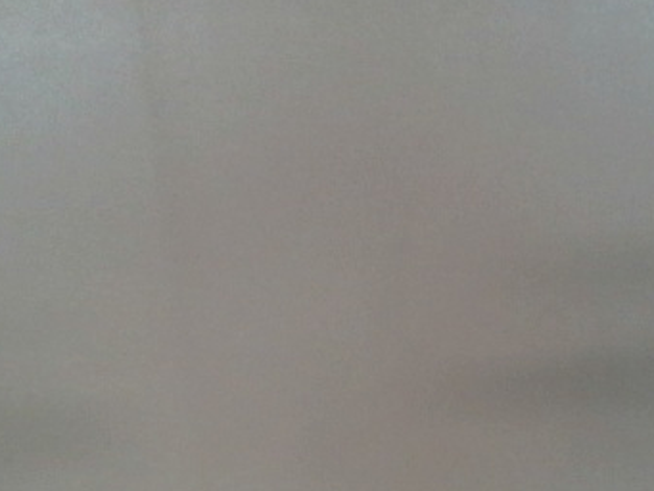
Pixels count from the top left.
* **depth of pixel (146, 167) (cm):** 52.0
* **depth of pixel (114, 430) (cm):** 55.7
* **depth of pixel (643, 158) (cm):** 51.6
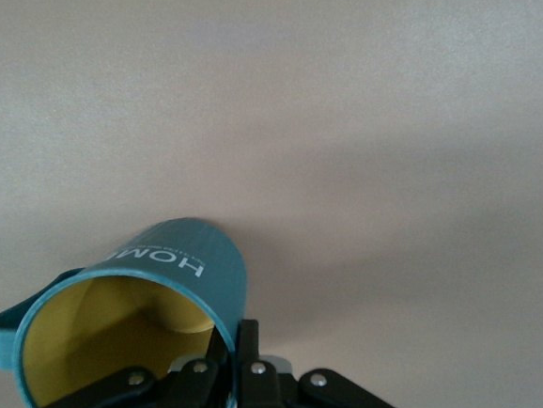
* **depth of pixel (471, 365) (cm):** 24.6
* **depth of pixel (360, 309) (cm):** 23.3
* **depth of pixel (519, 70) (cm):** 21.3
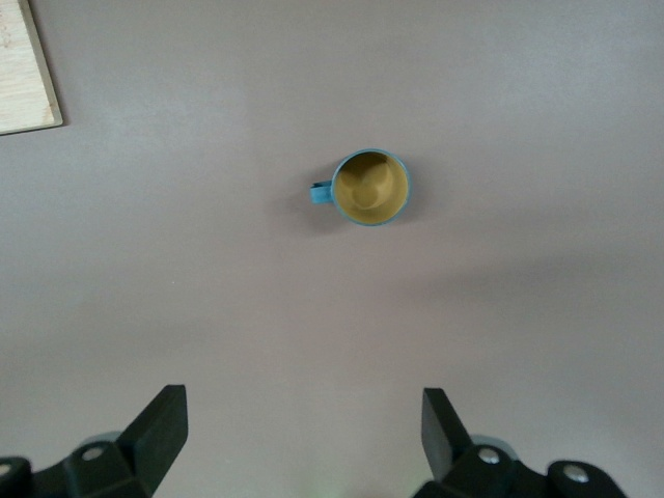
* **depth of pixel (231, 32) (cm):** 47.1
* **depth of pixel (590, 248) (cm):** 53.7
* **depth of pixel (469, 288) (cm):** 54.9
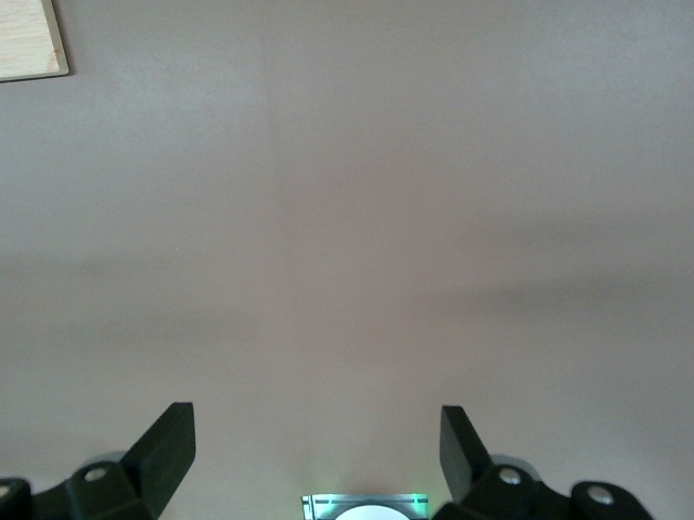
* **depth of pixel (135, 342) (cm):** 58.9
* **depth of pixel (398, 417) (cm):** 60.2
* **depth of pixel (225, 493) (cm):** 65.8
